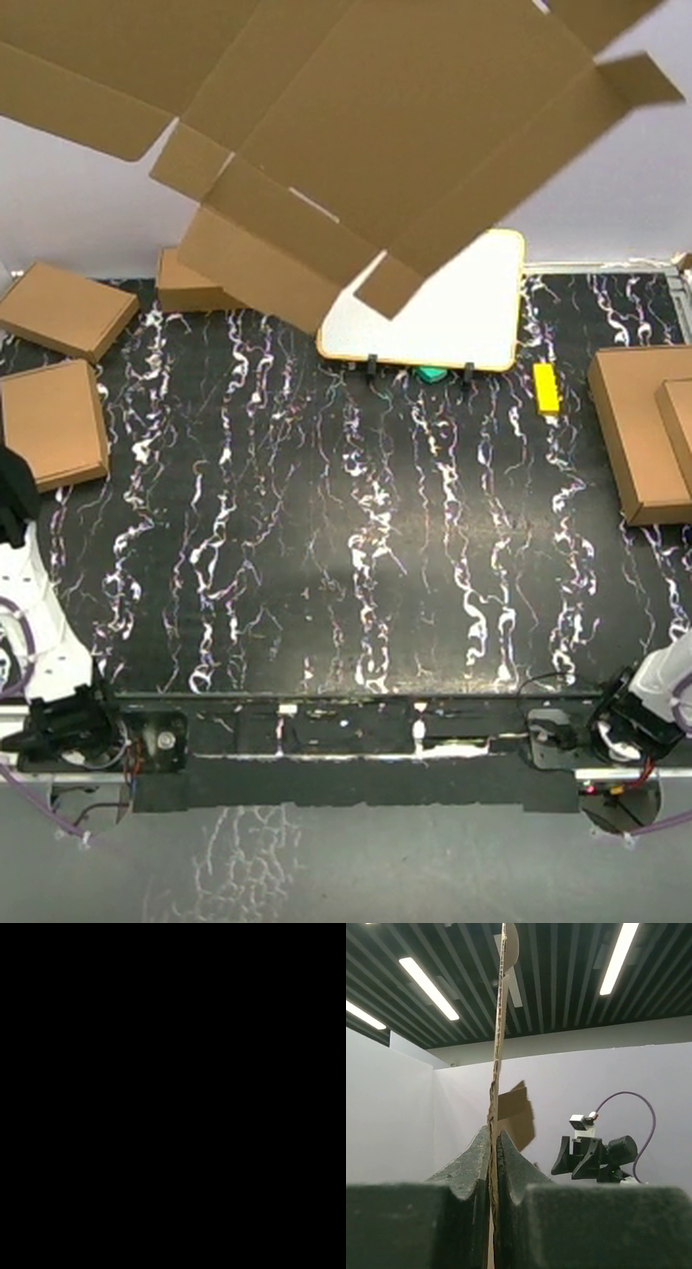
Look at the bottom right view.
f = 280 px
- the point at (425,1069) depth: 1045 mm.
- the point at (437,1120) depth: 1050 mm.
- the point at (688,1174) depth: 904 mm.
